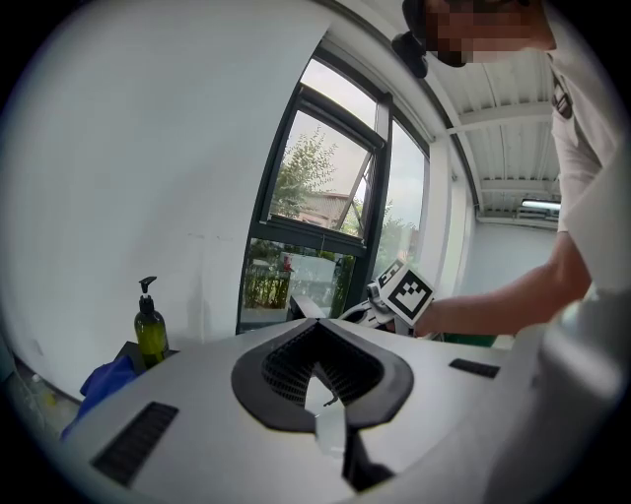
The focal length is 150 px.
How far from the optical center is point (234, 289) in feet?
1.232

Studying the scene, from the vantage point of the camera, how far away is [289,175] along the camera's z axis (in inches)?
29.12

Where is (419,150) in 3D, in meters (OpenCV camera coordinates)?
(1.305, -1.254, 1.451)

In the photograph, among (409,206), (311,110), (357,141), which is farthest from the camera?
(409,206)

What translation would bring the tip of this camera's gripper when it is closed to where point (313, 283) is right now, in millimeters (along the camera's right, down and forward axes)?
(-29, 173, 857)

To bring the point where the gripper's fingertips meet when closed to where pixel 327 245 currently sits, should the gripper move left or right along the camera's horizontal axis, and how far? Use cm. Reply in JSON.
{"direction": "right", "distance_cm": 5.6}

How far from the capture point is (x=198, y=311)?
1.076 feet

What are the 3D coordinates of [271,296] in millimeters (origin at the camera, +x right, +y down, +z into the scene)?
(-269, 290, 854)

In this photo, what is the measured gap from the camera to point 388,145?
3.056 ft

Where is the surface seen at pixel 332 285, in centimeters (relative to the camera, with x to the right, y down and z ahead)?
(11.8, 26.8, 104.6)

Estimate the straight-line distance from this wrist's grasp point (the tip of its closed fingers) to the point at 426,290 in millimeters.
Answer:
164

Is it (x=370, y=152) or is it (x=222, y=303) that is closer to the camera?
(x=222, y=303)

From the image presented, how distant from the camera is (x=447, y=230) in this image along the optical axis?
122.1cm

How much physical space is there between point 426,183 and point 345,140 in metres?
1.402

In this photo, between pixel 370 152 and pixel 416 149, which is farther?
pixel 416 149

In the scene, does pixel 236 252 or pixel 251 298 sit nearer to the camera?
pixel 236 252

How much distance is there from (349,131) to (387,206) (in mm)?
708

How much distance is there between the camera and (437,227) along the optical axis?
124.9 cm

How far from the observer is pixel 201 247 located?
0.322 meters

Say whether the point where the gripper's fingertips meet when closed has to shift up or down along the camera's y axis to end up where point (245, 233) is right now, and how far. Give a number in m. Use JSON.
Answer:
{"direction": "up", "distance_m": 0.094}

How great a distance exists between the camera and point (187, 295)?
31.2 cm

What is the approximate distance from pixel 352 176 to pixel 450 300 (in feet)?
3.132

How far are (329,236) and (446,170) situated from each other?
61.52 inches

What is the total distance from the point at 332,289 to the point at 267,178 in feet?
2.711

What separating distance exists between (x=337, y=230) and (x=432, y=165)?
4.891 ft

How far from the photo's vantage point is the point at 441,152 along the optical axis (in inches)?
47.49

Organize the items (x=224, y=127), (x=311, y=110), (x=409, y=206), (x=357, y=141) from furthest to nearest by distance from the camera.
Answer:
(x=409, y=206) > (x=357, y=141) > (x=311, y=110) > (x=224, y=127)
